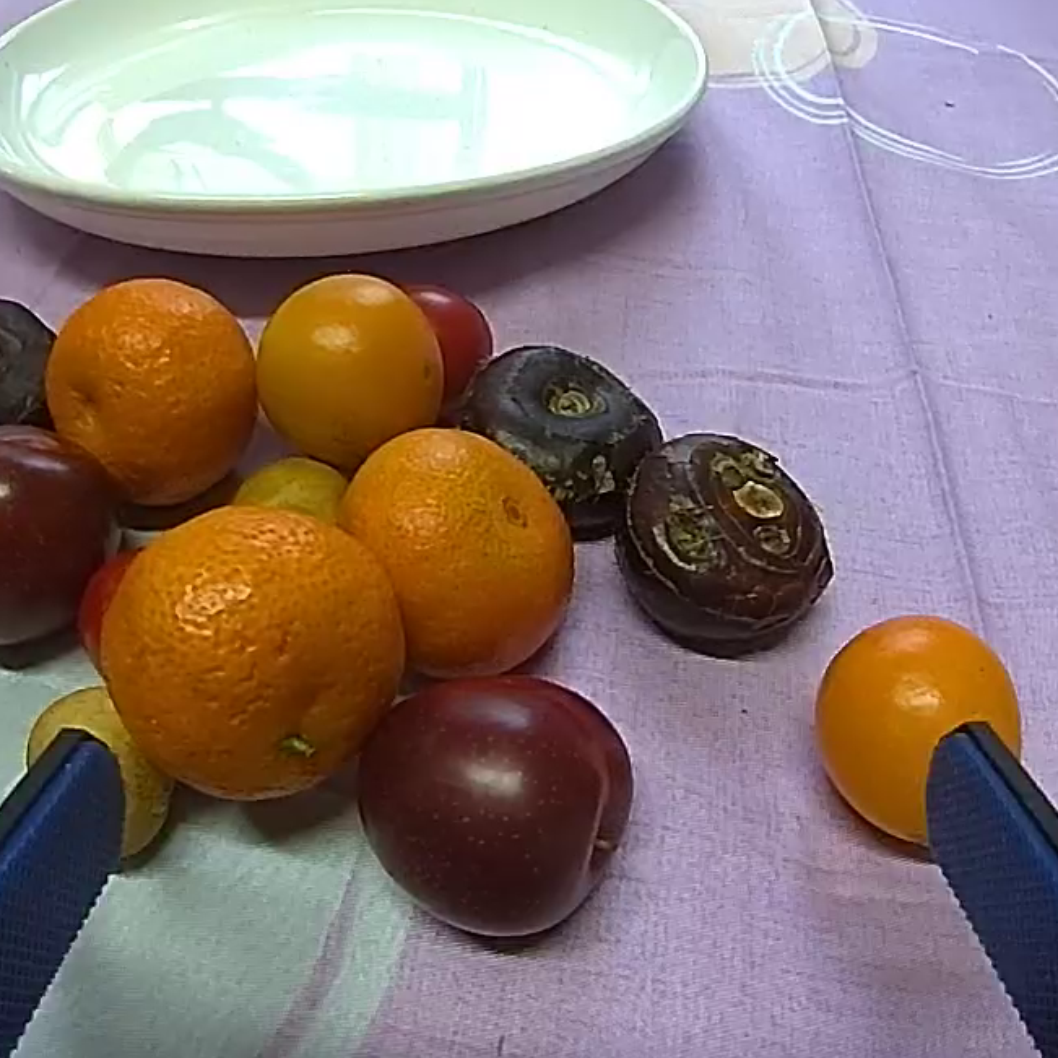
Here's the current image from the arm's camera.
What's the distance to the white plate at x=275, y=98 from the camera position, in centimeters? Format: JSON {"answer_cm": 33.7}
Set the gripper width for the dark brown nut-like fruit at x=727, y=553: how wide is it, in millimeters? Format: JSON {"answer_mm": 41}
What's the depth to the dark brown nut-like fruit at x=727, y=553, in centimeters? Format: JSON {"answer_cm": 17.6}
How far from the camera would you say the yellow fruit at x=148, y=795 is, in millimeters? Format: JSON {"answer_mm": 140}
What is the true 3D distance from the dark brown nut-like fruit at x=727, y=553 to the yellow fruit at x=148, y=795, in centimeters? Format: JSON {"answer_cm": 10.6}
